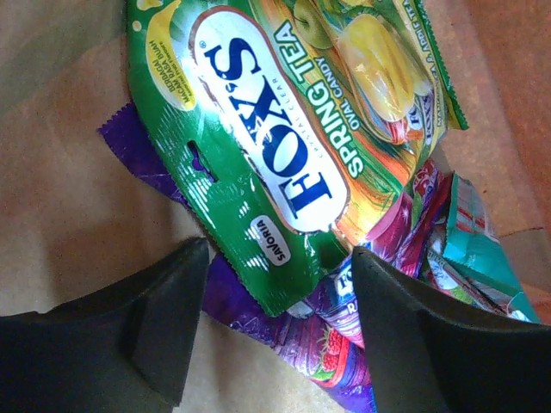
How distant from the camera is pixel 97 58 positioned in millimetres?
121

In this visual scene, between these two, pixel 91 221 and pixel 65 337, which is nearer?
pixel 65 337

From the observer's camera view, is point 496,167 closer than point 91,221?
No

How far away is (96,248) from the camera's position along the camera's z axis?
0.388 ft

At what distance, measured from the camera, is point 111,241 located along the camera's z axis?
0.122m

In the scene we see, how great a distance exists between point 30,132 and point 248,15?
90 millimetres

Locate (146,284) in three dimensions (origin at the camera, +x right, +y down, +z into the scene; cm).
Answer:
(-3.8, 2.1, 9.4)

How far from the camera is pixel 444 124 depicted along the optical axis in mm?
189

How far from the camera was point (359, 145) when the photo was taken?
6.30 inches

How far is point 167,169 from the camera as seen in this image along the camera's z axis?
133 mm

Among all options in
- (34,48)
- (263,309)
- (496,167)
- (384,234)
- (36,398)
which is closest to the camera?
(36,398)

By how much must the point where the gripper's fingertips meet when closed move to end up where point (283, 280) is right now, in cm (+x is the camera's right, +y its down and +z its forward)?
(0.2, 1.4, 0.3)

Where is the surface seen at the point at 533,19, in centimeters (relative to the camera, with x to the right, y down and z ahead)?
(11.8, -8.9, 15.6)

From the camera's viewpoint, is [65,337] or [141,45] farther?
[141,45]

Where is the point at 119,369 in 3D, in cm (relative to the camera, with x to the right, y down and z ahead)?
(-3.4, 3.4, 7.1)

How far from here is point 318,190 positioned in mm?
151

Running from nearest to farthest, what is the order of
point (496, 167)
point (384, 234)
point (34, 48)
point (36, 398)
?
point (36, 398) < point (34, 48) < point (384, 234) < point (496, 167)

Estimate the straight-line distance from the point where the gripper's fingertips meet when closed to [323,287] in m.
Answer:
0.030

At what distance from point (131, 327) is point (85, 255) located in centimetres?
5.2

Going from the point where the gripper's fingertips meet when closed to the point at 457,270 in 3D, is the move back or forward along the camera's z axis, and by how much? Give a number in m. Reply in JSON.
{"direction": "forward", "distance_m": 0.030}

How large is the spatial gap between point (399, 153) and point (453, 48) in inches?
3.13

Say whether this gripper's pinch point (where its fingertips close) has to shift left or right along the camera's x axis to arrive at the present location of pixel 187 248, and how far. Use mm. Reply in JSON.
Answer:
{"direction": "left", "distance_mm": 36}

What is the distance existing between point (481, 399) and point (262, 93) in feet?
0.396

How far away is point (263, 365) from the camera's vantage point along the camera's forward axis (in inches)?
6.53

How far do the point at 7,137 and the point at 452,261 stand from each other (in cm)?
20.0

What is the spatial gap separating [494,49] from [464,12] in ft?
0.086

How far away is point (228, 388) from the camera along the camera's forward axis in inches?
5.87
